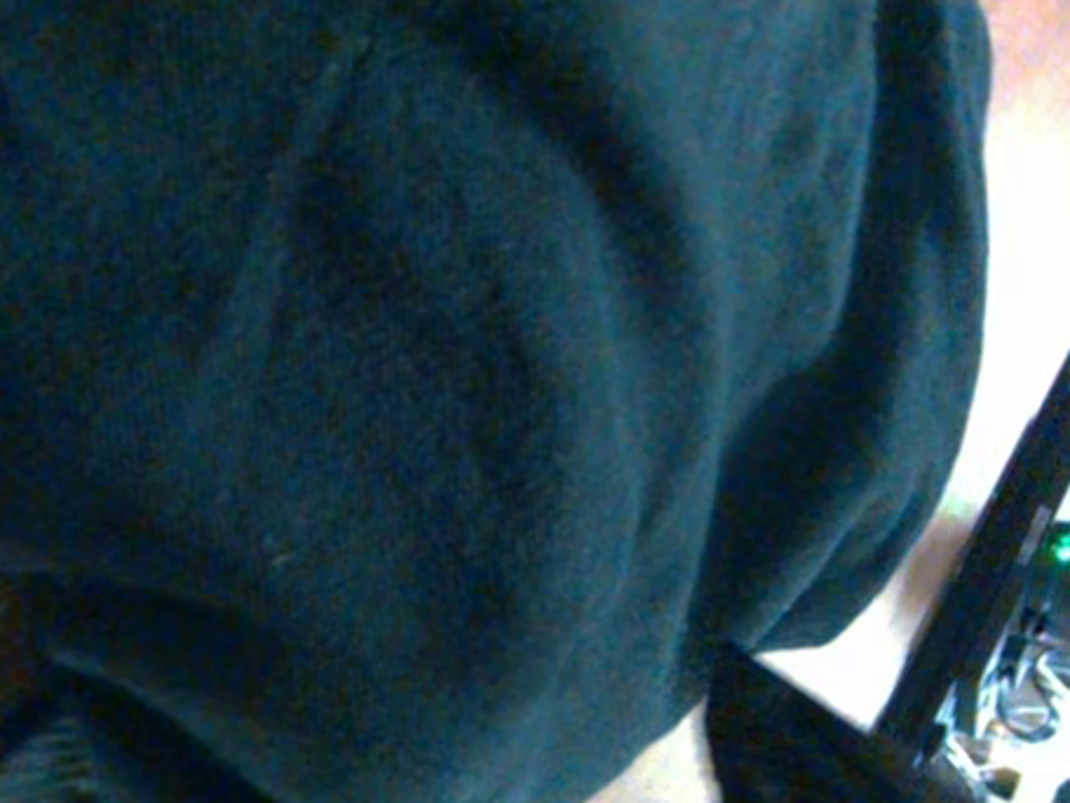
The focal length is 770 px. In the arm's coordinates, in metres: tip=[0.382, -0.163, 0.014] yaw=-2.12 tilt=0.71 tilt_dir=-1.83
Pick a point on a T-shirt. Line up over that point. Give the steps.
T-shirt: pixel (508, 325)
Where the gripper would land: (416, 686)
Offset right in the picture ≈ 0.001 m
Offset up in the picture ≈ 0.046 m
Picture right, in the arm's axes = (cos(yaw), sin(yaw)) = (cos(-2.12), sin(-2.12)) = (-0.522, -0.853)
Picture up, in the arm's axes = (-sin(yaw), cos(yaw)) = (0.853, -0.522)
Move = offset right × picture right + offset up × picture up = 0.001 × (-0.522, -0.853) + 0.046 × (0.853, -0.522) = (0.039, -0.025) m
New position = tip + move = (0.382, -0.163) + (0.039, -0.025) = (0.421, -0.188) m
Distance to move = √(0.039² + (-0.025)²) = 0.046 m
Already lined up (within 0.02 m)? 0.046 ≥ 0.02, so no
